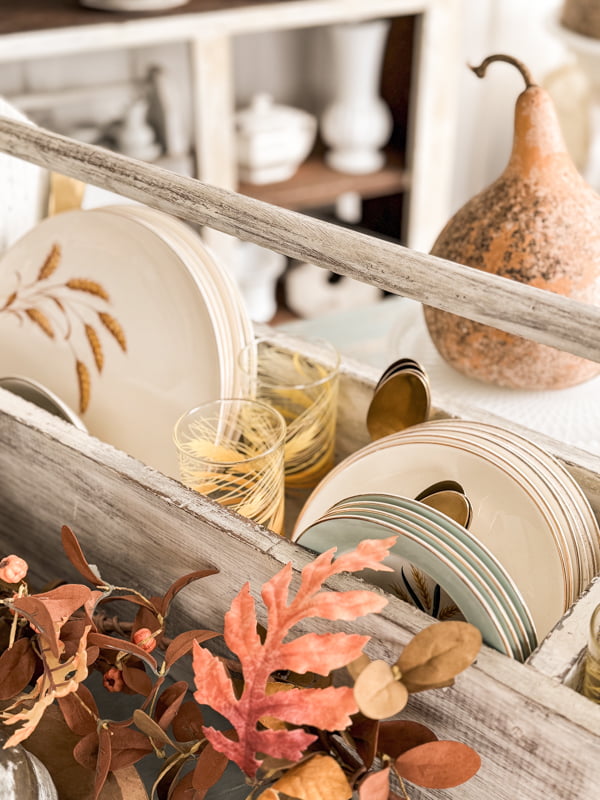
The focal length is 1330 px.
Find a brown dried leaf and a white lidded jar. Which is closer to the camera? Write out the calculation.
Brown dried leaf: at (438, 655), depth ≈ 77.9 cm
White lidded jar: at (272, 140), depth ≈ 259.4 cm
Compare the depths: 77.9 < 259.4
Answer: brown dried leaf
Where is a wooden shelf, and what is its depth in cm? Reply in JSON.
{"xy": [328, 185], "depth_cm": 273.7}
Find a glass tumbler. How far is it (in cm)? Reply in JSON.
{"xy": [297, 403], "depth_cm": 112.9}
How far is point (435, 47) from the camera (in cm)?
266.6
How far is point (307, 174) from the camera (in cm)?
278.0
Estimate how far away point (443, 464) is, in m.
0.981
